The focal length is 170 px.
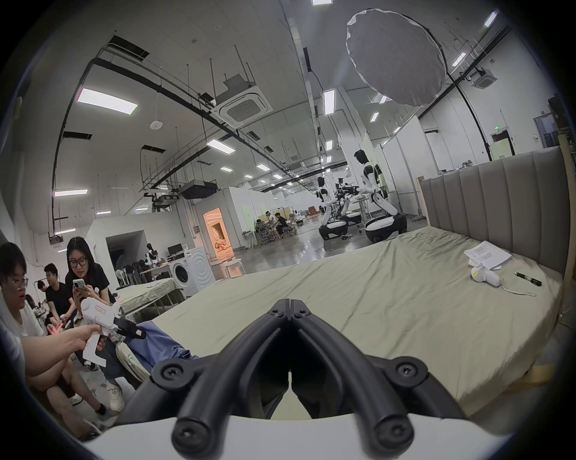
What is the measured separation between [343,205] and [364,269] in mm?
4818

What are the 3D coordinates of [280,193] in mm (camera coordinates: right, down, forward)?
(-377, -1933, 8972)

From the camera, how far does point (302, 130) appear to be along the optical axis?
815.0 centimetres

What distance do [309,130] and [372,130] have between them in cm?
378.8

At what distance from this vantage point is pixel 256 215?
909.3cm

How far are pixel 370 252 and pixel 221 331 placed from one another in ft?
3.094

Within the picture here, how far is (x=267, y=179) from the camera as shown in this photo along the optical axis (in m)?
9.286

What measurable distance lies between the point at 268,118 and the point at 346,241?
251.57 inches

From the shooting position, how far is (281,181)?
8974mm

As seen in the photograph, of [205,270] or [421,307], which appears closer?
[421,307]

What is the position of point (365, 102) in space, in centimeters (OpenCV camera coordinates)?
(360.2, -591.0, 591.7)

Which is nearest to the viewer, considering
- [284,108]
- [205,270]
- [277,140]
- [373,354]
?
[373,354]

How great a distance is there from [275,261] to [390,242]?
3163 mm

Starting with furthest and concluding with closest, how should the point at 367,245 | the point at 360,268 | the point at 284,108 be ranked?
1. the point at 284,108
2. the point at 367,245
3. the point at 360,268

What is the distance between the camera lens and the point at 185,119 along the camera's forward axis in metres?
4.467

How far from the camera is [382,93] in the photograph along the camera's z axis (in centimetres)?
99.8

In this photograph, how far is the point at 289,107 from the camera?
6007mm

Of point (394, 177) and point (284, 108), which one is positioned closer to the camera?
point (394, 177)

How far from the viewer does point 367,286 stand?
2.066 ft

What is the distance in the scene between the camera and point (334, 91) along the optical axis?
315.6cm

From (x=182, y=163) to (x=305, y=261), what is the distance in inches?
202.52

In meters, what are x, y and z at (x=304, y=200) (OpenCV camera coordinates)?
(0.855, -1.565, 8.811)

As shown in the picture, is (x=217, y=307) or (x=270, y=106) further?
(x=270, y=106)
